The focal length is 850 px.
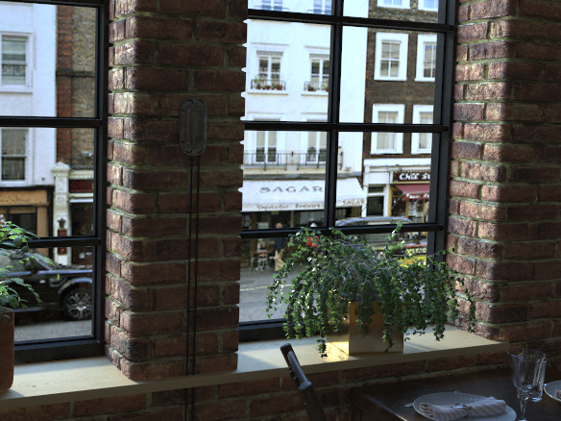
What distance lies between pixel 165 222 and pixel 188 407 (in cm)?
52

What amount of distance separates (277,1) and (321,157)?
517mm

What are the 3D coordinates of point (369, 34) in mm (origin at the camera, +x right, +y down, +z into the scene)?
(289, -580, 2793)

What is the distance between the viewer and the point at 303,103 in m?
2.71

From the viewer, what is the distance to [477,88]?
282 cm

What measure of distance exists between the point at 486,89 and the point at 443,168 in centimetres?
32

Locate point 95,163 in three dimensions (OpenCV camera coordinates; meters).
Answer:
(-0.54, -0.13, 2.42)

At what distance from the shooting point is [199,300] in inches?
90.5

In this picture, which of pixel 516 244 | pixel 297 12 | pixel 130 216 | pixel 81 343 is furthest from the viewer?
pixel 516 244

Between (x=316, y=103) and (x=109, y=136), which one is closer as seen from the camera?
(x=109, y=136)

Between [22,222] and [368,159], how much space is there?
1.15 m

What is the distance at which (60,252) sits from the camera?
2.40 meters

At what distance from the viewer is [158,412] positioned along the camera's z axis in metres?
2.28

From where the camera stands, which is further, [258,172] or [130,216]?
[258,172]

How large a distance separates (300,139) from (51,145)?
0.80 metres

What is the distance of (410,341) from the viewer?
2749 millimetres

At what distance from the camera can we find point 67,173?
2.38 metres

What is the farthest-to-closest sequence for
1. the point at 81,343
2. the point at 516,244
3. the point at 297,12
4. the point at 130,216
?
the point at 516,244 > the point at 297,12 > the point at 81,343 > the point at 130,216

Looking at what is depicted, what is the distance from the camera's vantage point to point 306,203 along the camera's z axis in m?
2.76

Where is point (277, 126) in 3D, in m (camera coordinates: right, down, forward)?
(-0.01, -0.26, 2.63)

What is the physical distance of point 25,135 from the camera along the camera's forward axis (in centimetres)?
231

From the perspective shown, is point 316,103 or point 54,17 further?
point 316,103

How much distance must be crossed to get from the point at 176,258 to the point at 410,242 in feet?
3.34
